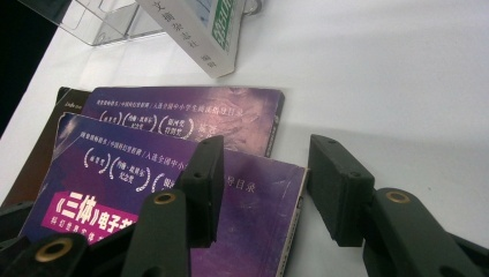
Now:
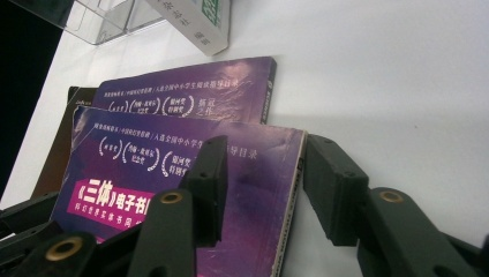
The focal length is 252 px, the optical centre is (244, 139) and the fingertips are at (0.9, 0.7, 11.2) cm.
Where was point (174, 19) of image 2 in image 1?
[182, 40]
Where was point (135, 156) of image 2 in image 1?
[124, 173]
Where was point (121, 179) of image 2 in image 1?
[106, 196]
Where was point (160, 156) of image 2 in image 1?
[151, 177]
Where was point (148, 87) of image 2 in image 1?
[145, 101]
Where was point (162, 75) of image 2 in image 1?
[161, 91]
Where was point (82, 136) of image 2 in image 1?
[66, 144]
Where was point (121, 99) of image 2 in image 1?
[115, 110]
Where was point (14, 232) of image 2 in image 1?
out of view
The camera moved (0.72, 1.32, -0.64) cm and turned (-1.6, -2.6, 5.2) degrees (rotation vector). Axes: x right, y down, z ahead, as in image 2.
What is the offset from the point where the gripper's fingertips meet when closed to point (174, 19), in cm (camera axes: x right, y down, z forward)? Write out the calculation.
Match in image 1: (182, 40)
Lens distortion: small
Corrected for the turn = (182, 40) rotated by (1.6, 2.6, -5.2) degrees = (184, 38)
Shift in y = 38 - 19 = 19 px
Pixels from centre = 38 - 139 = -101 px
Depth = (focal length × move down - pixels from centre × move ahead) / shift = (252 × 1.32 - (-101) × (-0.64)) / 19 = (332.64 - 64.64) / 19 = 268 / 19 = 14.1 cm
Right of the camera = (x - centre x) × depth / focal length = (174 - 244) × 14.1 / 252 = -3.9 cm
Down from the camera = (y - centre y) × depth / focal length = (19 - 139) × 14.1 / 252 = -6.7 cm
From the fingertips = (right, down, depth) - fingertips = (-3.9, -6.7, 14.1) - (0.9, 0.7, 11.2) = (-4.8, -7.4, 2.9) cm
Would the fingertips close on that exact spot? no
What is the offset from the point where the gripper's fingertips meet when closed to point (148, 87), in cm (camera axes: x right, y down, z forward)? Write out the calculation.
Match in image 1: (145, 101)
Lens distortion: small
Corrected for the turn = (145, 101) rotated by (1.6, 2.6, -5.2) degrees = (154, 103)
Shift in y = 103 - 87 = 16 px
Pixels from centre = 103 - 139 = -36 px
Depth = (focal length × move down - pixels from centre × move ahead) / shift = (252 × 1.32 - (-36) × (-0.64)) / 16 = (332.64 - 23.04) / 16 = 309.6 / 16 = 19.4 cm
Right of the camera = (x - centre x) × depth / focal length = (148 - 244) × 19.4 / 252 = -7.4 cm
Down from the camera = (y - centre y) × depth / focal length = (87 - 139) × 19.4 / 252 = -4.0 cm
From the fingertips = (right, down, depth) - fingertips = (-7.4, -4.0, 19.4) - (0.9, 0.7, 11.2) = (-8.3, -4.7, 8.2) cm
Would the fingertips close on that exact spot? no
